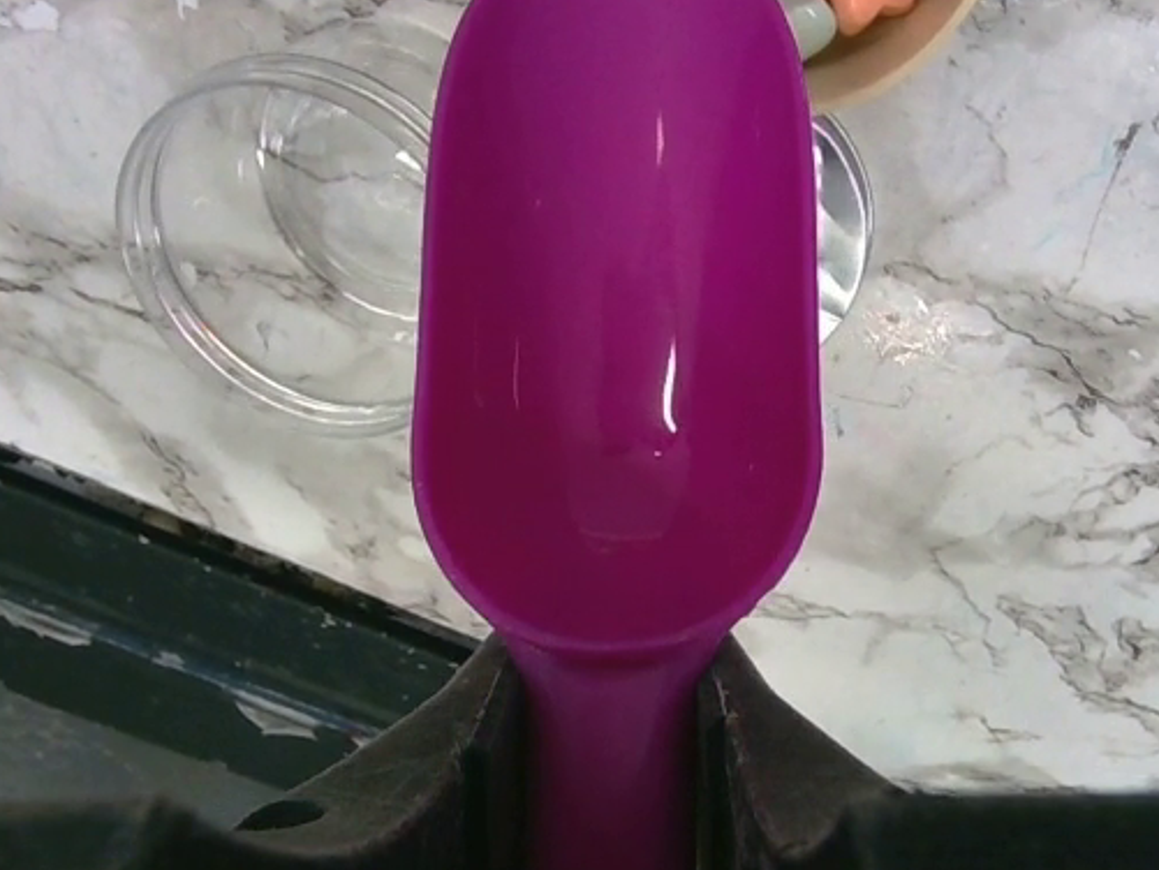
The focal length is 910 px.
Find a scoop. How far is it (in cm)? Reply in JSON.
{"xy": [616, 415], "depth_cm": 14.3}
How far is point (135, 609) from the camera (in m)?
0.363
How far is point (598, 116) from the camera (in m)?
0.147
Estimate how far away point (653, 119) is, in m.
0.148
